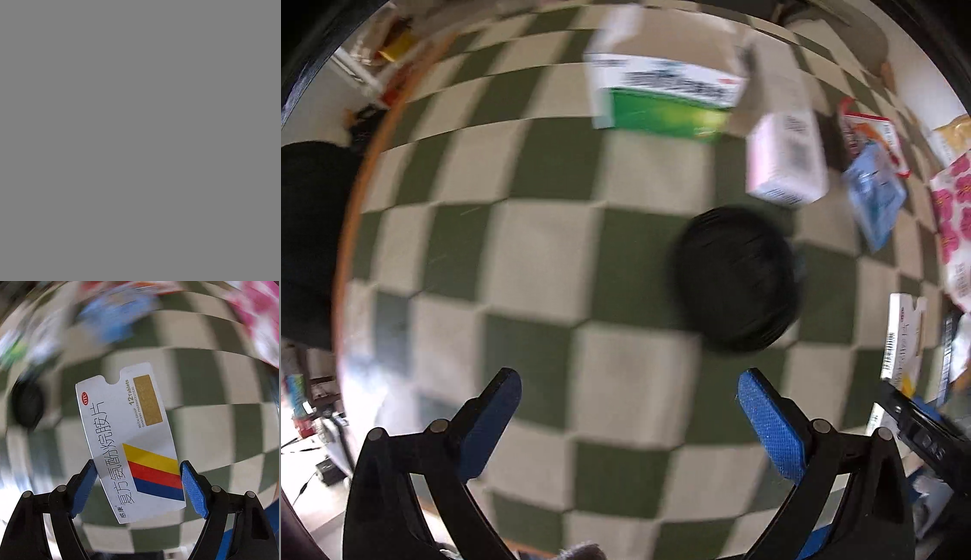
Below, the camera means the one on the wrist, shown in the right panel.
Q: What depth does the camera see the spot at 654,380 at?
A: Along the camera's viewing axis, the spot at 654,380 is 15.1 centimeters out.
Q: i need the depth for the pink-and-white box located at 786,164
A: The depth of the pink-and-white box located at 786,164 is 12.9 centimeters.
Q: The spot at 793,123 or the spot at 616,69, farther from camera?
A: As for the spot at 793,123 and the spot at 616,69, the farther away is the spot at 793,123.
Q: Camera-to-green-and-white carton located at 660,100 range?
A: From where the picture was taken, the green-and-white carton located at 660,100 is about 12.7 centimeters away.
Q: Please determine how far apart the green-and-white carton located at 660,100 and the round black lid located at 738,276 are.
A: The estimated distance from the round black lid located at 738,276 to the green-and-white carton located at 660,100 is 11.9 centimeters.
